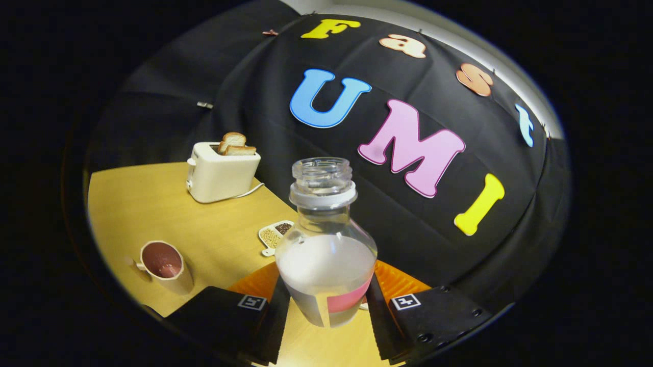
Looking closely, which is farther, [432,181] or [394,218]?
[394,218]

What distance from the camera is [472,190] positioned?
1.603 ft

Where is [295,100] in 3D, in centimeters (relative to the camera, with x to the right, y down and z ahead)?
(-15.4, -45.4, 62.4)

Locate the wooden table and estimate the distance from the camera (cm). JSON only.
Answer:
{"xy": [203, 229], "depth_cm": 31.7}

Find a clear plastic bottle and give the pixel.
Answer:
(326, 244)

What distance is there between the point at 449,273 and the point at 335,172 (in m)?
0.892

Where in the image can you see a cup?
(166, 265)

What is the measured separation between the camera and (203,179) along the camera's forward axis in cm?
35.0

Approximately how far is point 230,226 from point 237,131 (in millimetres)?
641

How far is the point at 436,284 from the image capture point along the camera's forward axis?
586 millimetres

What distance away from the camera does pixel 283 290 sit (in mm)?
92

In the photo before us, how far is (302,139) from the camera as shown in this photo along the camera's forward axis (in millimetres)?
648

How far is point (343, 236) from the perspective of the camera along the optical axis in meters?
0.087

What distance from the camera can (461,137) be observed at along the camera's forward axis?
466 millimetres

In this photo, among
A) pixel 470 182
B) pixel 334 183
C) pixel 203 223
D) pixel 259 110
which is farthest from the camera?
pixel 259 110

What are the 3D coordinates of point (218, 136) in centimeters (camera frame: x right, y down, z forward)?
(-68.9, -37.5, 80.5)

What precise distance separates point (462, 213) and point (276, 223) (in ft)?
2.277

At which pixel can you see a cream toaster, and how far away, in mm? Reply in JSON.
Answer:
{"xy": [222, 173], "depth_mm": 385}

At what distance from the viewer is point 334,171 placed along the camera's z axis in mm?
81

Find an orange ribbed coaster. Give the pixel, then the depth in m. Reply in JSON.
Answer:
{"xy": [398, 281], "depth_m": 0.092}

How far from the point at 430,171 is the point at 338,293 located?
59.5cm
